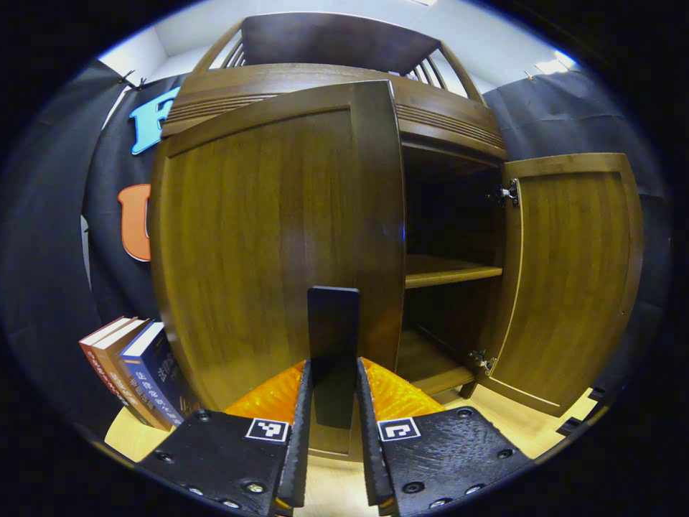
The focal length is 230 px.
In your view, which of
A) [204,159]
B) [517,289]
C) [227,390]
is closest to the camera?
[204,159]

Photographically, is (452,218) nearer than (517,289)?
No

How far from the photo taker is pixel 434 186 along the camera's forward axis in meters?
0.514

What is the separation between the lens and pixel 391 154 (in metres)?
0.129

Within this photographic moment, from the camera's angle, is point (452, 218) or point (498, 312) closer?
point (498, 312)

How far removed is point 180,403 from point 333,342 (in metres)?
0.416

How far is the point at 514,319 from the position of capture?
30.1 cm

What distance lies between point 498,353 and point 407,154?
16.65 inches

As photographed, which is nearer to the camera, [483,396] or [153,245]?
[153,245]

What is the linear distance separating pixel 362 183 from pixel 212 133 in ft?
0.491

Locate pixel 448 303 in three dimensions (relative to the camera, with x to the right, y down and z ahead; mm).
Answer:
(246, 118, 491)

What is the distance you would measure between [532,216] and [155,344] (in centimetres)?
64.0

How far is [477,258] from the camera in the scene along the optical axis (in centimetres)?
39.1

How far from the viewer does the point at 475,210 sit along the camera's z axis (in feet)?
1.264

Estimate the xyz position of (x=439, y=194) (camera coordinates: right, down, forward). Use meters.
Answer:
(0.229, -0.173, 0.499)

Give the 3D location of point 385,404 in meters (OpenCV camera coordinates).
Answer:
(0.018, 0.072, 0.080)

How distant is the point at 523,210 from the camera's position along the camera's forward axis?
278 millimetres

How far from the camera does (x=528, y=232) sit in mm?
274

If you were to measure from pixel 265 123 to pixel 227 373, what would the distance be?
0.276 metres

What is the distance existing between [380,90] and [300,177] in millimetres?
96

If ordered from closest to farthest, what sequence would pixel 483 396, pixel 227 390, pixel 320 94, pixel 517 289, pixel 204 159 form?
pixel 320 94 → pixel 204 159 → pixel 227 390 → pixel 517 289 → pixel 483 396

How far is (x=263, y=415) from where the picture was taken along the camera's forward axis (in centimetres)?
7.2

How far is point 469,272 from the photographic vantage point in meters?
0.315
